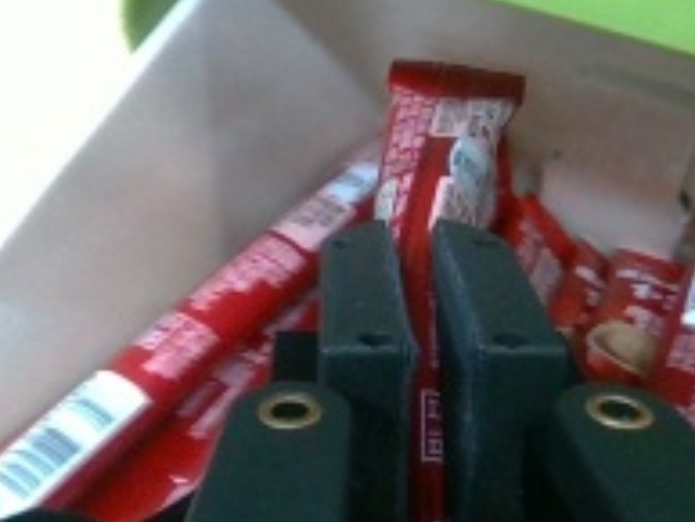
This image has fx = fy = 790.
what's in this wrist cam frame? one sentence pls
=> Dark gripper jaws are closed around a red-wrapped packet, with more red packets around it in a pale box.
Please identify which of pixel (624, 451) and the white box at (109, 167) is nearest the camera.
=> Pixel (624, 451)
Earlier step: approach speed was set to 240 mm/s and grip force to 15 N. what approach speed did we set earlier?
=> 240 mm/s
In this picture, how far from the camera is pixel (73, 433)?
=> Approximately 12.2 centimeters
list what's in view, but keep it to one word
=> Packets
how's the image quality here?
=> It's soft and low-res, with the upper left blown out.
